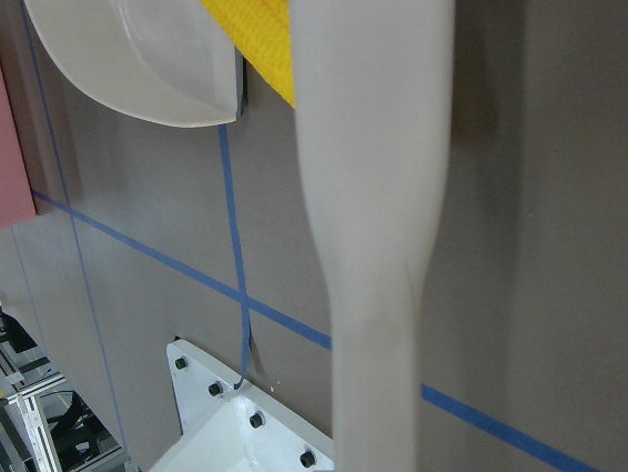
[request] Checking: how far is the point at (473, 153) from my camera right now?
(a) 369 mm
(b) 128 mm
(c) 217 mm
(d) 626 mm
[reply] c
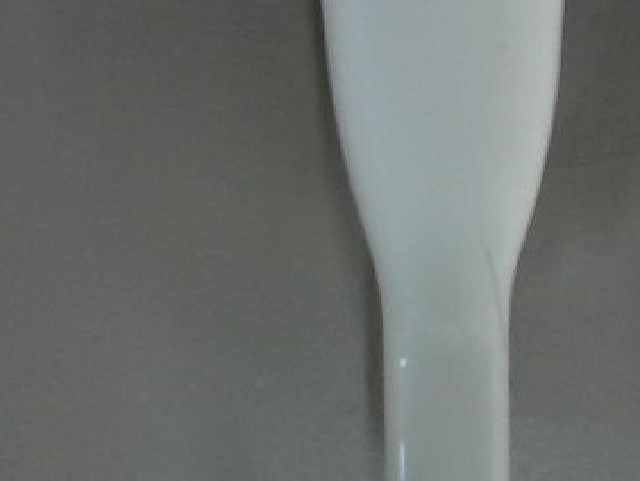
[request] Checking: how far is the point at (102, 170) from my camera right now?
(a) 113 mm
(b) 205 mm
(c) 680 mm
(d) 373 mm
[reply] b
